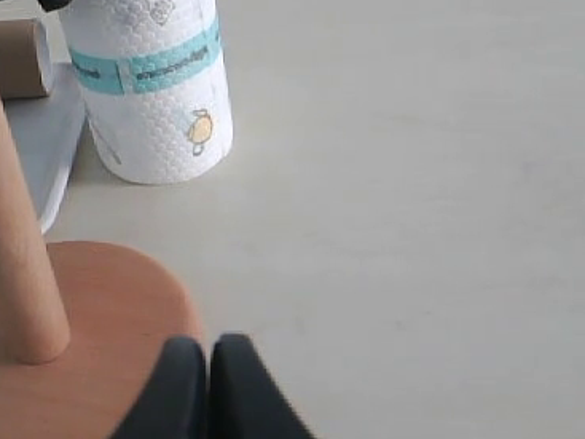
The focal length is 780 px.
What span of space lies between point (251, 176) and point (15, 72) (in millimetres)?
172

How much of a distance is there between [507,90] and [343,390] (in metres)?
0.243

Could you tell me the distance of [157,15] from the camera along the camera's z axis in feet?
1.217

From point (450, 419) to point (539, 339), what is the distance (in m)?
0.056

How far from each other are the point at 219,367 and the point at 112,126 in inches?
12.75

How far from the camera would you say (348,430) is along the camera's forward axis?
305 mm

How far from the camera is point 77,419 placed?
28.9cm

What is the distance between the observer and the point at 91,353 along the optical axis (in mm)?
313

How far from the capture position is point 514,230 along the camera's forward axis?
385 mm

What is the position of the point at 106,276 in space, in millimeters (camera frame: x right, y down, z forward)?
(-83, 26, 346)

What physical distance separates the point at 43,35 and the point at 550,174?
31.0 centimetres

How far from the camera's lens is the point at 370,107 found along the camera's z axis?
1.563 feet

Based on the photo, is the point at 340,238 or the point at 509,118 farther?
the point at 509,118

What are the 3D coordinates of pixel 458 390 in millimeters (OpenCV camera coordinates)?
(63, 66, 317)

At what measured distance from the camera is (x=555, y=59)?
504mm

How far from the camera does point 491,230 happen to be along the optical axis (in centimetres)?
38.6

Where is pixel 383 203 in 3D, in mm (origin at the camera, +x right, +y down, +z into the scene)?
(46, -8, 406)

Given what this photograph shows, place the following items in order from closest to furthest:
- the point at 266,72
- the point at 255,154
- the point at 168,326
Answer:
the point at 168,326 → the point at 255,154 → the point at 266,72

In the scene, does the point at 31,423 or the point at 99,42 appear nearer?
the point at 31,423

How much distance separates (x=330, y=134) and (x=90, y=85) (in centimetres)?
14.1

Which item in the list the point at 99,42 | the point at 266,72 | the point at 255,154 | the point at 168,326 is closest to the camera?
the point at 168,326

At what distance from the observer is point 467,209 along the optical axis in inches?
15.73

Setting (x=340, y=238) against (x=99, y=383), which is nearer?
(x=99, y=383)
